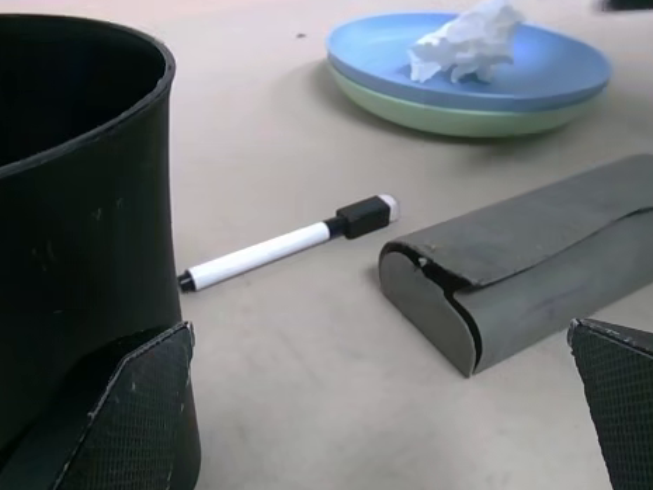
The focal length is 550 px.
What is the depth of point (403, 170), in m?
0.286
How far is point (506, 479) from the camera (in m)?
0.148
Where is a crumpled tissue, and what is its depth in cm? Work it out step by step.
Pixel: (464, 42)
Endpoints: (450, 20), (487, 82)
Span in the image = √((487 − 450)² + (82 − 20)²) = 72 px
Physical span ≈ 4.4 cm
Depth = focal length × physical span ÷ span in the image = 550 × 4.4 ÷ 72 = 33.6 cm
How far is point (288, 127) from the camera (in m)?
0.321
